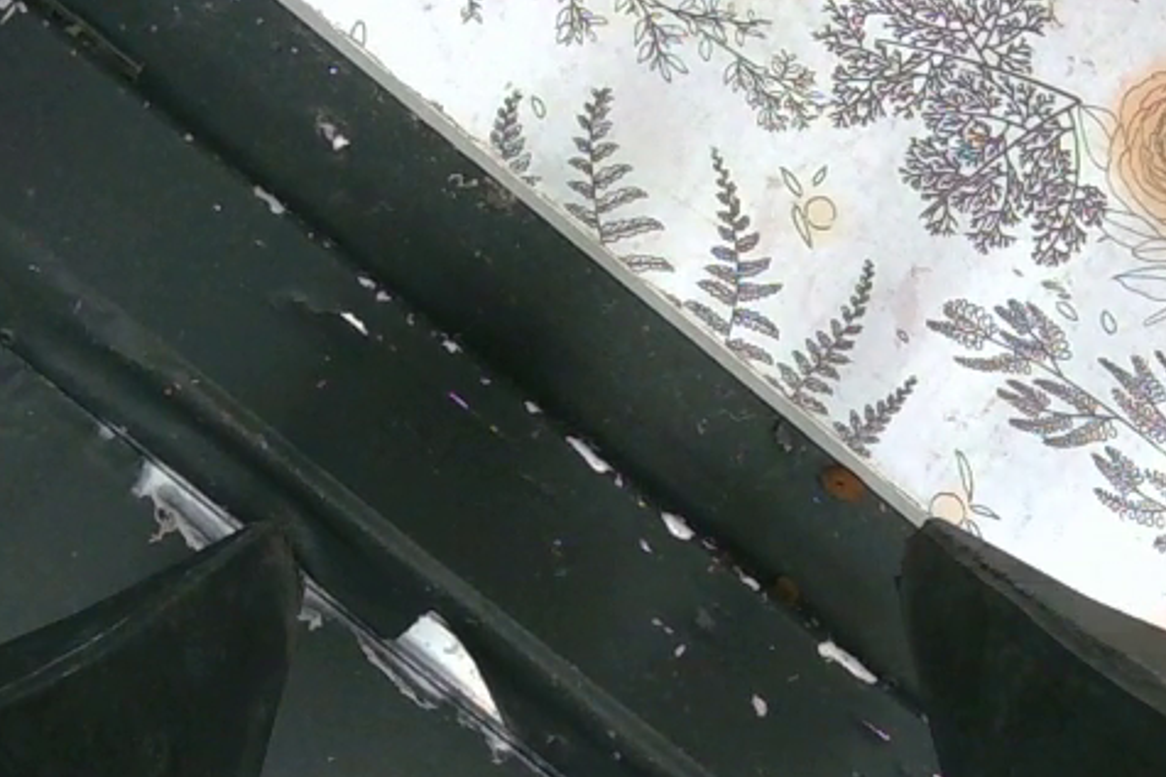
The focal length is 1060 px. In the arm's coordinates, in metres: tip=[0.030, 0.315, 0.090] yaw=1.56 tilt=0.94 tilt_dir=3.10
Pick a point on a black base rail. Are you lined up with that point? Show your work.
Black base rail: at (363, 305)
Going straight down, the gripper lands at: (585, 525)
Gap right in the image ≈ -0.049 m
Gap up in the image ≈ 0.048 m
Image right, in the arm's axes = (cos(yaw), sin(yaw)) = (cos(1.56), sin(1.56)) = (0.011, 1.000)
Image up, in the arm's axes = (-sin(yaw), cos(yaw)) = (-1.000, 0.011)
Move = gap right · image right + gap up · image up = -0.049 · (0.011, 1.000) + 0.048 · (-1.000, 0.011) = (-0.049, -0.048) m
Goal = tip + move = (0.030, 0.315) + (-0.049, -0.048) = (-0.019, 0.267) m
Distance to move = √((-0.049)² + (-0.048)²) = 0.069 m
Lined up (within 0.02 m)? 0.069 ≥ 0.02, so no
